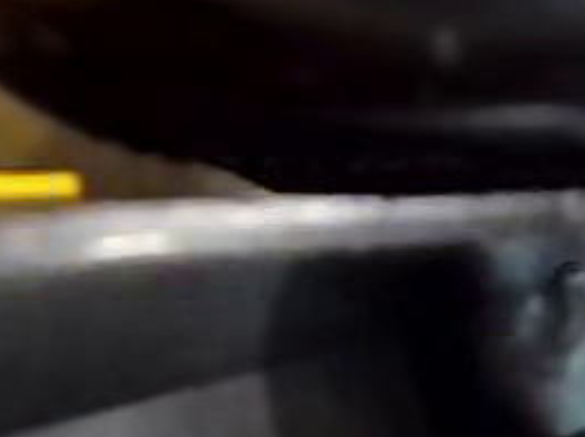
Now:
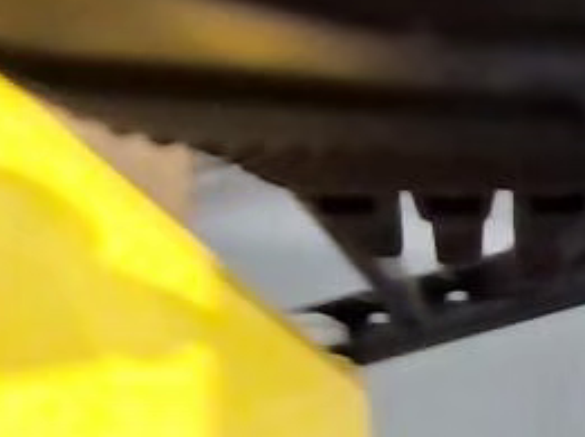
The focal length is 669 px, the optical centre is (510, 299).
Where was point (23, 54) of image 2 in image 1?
on the gripper
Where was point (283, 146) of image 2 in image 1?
on the gripper
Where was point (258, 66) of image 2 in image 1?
moved
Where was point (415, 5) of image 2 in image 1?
moved
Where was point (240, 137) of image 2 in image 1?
on the gripper
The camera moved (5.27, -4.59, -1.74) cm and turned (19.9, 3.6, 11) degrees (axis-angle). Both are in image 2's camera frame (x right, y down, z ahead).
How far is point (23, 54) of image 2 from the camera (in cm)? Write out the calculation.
Same point in image 1: it moves with the camera, so can't triangulate
Depth by eye ~ 5.3 cm
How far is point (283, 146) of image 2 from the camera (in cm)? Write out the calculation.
Same point in image 1: it moves with the camera, so can't triangulate
Depth by eye ~ 6.3 cm
